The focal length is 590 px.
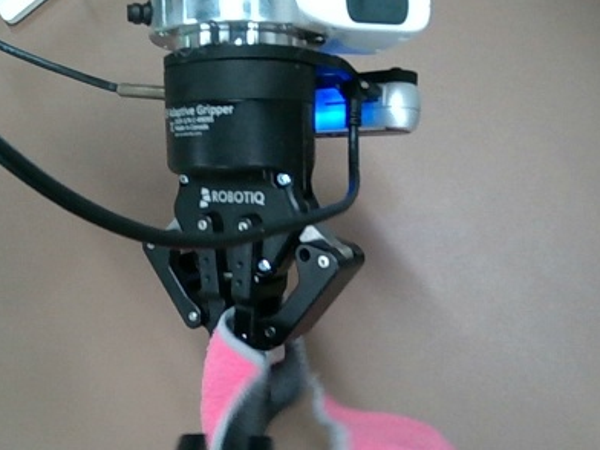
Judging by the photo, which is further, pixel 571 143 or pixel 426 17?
pixel 571 143

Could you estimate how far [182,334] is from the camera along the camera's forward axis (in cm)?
56.8

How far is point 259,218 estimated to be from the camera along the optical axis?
0.938 ft

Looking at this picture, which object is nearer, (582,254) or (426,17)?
(426,17)

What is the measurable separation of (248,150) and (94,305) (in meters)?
0.389

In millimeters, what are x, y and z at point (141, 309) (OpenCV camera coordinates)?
(-159, 85, 584)

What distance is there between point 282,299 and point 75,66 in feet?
1.666

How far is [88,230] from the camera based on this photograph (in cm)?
62.3

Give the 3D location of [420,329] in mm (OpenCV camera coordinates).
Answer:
(105, 93, 525)

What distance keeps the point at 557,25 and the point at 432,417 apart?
38.4cm

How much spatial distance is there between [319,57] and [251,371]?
15.1 centimetres

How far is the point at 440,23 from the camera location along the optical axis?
23.89 inches

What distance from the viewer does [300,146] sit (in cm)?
28.7

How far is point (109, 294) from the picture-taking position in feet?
1.955

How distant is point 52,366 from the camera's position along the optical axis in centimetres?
58.6

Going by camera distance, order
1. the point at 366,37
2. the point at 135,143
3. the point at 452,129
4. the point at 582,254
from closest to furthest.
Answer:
the point at 366,37 → the point at 582,254 → the point at 452,129 → the point at 135,143

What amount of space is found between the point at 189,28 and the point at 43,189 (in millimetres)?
118

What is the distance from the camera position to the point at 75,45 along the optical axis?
69.9 cm

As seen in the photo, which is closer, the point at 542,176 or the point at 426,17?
the point at 426,17

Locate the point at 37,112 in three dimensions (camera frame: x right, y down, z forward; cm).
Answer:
(-30.7, -13.2, 68.2)

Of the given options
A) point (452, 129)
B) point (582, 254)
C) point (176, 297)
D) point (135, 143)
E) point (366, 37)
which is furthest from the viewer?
point (135, 143)

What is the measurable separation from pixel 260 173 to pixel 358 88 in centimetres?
8.3

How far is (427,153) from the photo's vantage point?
570 mm
